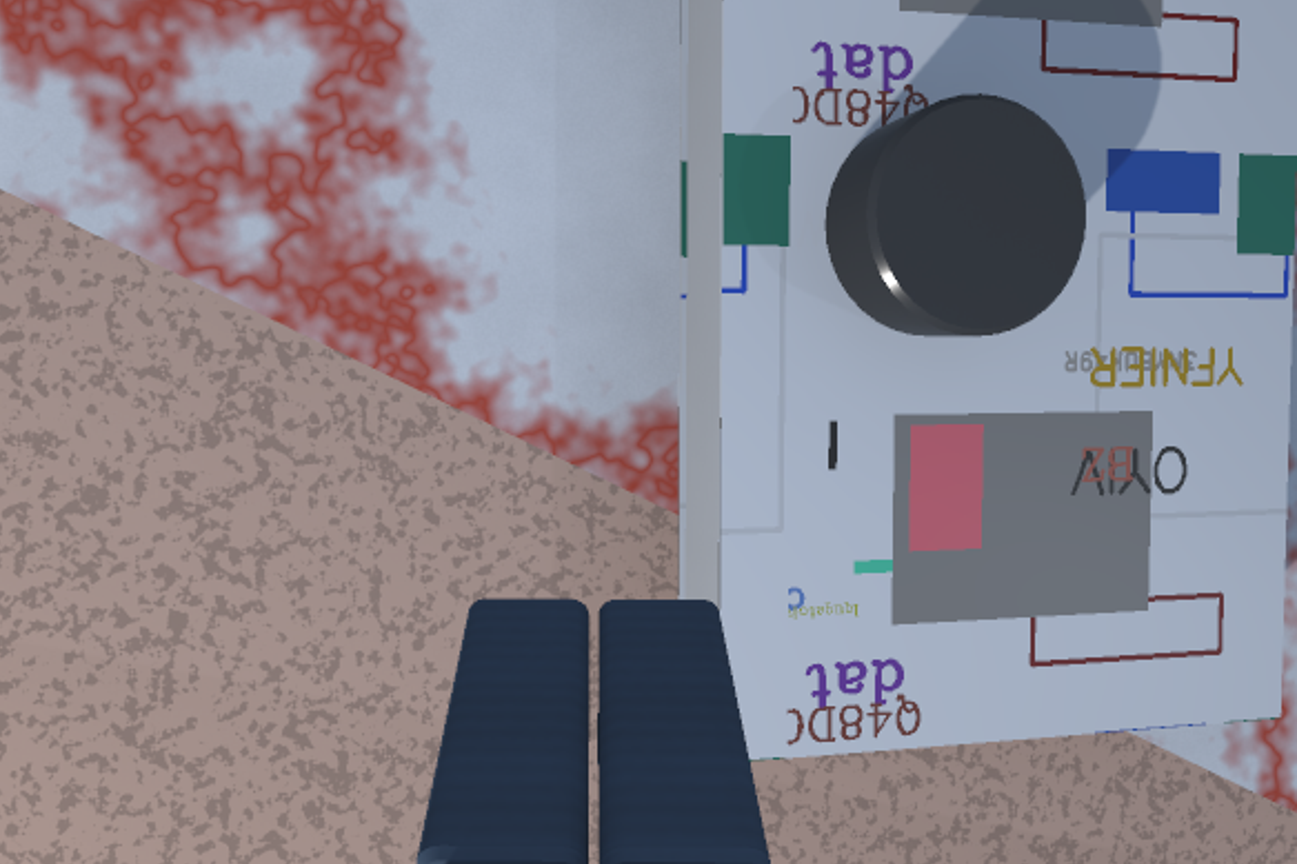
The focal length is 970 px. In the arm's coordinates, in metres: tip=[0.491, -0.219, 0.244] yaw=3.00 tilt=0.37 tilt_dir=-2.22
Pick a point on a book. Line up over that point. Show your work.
Book: at (1058, 440)
Where the gripper would land: (473, 451)
Error right in the picture ≈ 0.124 m
Error up in the picture ≈ 0.003 m
Picture right, in the arm's axes = (cos(yaw), sin(yaw)) = (cos(3.00), sin(3.00)) = (-0.990, 0.141)
Picture up, in the arm's axes = (-sin(yaw), cos(yaw)) = (-0.141, -0.990)
Move = error right * picture right + error up * picture up = 0.124 * (-0.990, 0.141) + 0.003 * (-0.141, -0.990) = (-0.123, 0.015) m
New position = tip + move = (0.491, -0.219) + (-0.123, 0.015) = (0.368, -0.204) m
Distance to move = sqrt((-0.123)^2 + 0.015^2) = 0.124 m
Lined up to begin with (within 0.02 m)? 0.124 >= 0.02, so no
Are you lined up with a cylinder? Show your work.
Cylinder: at (958, 218)
Where the gripper would land: (473, 451)
Error right in the picture ≈ 0.087 m
Error up in the picture ≈ 0.048 m
Picture right, in the arm's axes = (cos(yaw), sin(yaw)) = (cos(3.00), sin(3.00)) = (-0.990, 0.141)
Picture up, in the arm's axes = (-sin(yaw), cos(yaw)) = (-0.141, -0.990)
Move = error right * picture right + error up * picture up = 0.087 * (-0.990, 0.141) + 0.048 * (-0.141, -0.990) = (-0.093, -0.035) m
New position = tip + move = (0.491, -0.219) + (-0.093, -0.035) = (0.398, -0.254) m
Distance to move = sqrt((-0.093)^2 + (-0.035)^2) = 0.099 m
Lined up (within 0.02 m)? 0.099 >= 0.02, so no
